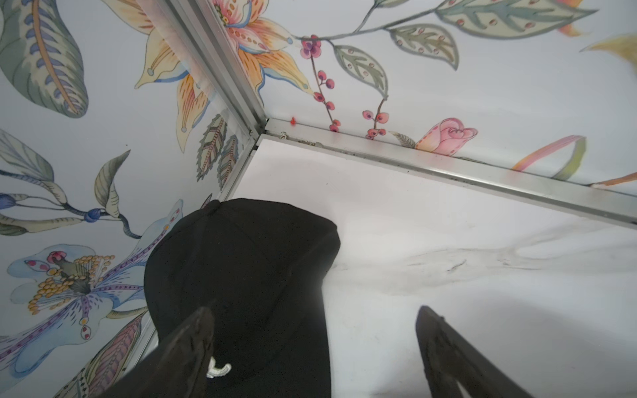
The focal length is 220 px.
Measured in 3D, the distance from the spot at pixel (514, 206) to the spot at pixel (468, 337) is 5.1 inches.
Measured from the camera, the spot at pixel (159, 180) is 10.4 inches away.
Between the spot at pixel (392, 91) and the spot at pixel (468, 337), the greater distance from the camera belongs to the spot at pixel (392, 91).
Of the pair the spot at pixel (420, 52) and the spot at pixel (295, 95), the one farther out is the spot at pixel (295, 95).
The distance from the camera to the spot at pixel (267, 208) is 7.2 inches.
